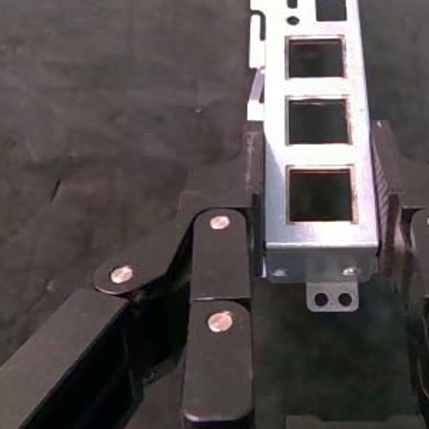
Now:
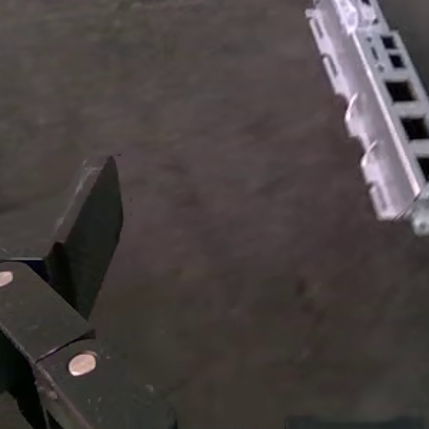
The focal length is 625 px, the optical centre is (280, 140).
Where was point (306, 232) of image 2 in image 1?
[90, 260]
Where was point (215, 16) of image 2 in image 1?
out of view
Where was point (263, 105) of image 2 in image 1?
[116, 46]
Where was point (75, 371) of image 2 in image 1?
on the gripper
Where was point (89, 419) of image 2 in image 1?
on the gripper
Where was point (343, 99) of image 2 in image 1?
[249, 85]
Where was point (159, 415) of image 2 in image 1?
on the gripper
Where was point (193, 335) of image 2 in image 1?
out of view
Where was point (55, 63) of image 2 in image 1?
out of view
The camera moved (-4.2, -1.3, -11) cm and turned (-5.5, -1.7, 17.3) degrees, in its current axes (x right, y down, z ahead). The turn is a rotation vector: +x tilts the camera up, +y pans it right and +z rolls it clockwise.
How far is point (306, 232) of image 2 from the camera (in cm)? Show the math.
Match in image 1: (90, 260)
Lens distortion: small
Corrected for the turn = (90, 260) rotated by (5.5, 1.7, -17.3) degrees = (147, 246)
Disparity in x = 147 - 306 = -159 px
Pixels from centre = 147 - 280 = -133 px
Depth = (focal length · move right - pixels from centre · move ahead) / disparity = (625 · (-4.2) - (-133) · (-11)) / (-159) = (-2625 - 1463) / (-159) = -4088 / (-159) = 25.7 cm
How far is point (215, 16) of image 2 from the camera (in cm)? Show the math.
Match in image 1: out of view, so can't triangulate
Estimated depth ≈ 30.3 cm
